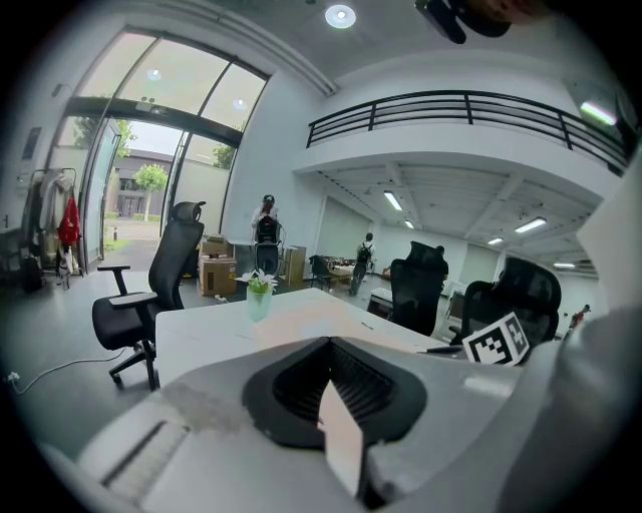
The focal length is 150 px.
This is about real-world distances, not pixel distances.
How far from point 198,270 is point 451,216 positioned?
5.971 metres

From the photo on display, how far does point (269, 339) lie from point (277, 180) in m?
3.072

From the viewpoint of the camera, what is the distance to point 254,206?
2570 millimetres

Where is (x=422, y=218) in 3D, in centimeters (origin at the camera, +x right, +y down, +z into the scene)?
(317.1, -137.3, 433.6)

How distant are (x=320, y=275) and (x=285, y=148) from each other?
290.5 cm

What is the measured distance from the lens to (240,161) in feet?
7.080

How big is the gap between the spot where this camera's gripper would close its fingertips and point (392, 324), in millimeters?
540

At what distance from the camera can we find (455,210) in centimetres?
302.1

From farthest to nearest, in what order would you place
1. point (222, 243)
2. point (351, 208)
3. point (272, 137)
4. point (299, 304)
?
point (351, 208)
point (272, 137)
point (222, 243)
point (299, 304)

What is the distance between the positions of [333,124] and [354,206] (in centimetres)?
252.3

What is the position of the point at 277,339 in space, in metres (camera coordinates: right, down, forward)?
(-0.127, 0.207, 0.364)

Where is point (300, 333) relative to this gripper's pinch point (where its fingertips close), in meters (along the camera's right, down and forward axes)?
(-0.080, 0.156, 0.300)

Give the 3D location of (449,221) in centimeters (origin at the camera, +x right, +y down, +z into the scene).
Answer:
(379.1, -119.3, 376.7)

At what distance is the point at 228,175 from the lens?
2256 millimetres

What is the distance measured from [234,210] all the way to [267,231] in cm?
99.3

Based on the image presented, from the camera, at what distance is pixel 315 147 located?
95.55 inches

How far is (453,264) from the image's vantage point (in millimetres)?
4058

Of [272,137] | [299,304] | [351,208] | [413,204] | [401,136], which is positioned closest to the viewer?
[299,304]

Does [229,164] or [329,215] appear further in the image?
[329,215]

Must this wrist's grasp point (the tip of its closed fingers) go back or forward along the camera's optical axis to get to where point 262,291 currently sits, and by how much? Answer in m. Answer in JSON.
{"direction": "forward", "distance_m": 0.309}

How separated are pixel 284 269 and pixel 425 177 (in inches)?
128.94

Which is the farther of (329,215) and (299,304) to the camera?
(329,215)

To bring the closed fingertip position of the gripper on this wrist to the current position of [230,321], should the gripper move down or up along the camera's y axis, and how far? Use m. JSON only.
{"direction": "down", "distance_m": 0.123}

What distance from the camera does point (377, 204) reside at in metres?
4.631

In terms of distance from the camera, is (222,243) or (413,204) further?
(413,204)

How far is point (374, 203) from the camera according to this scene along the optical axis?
4.640 m

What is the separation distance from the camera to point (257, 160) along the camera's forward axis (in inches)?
91.94
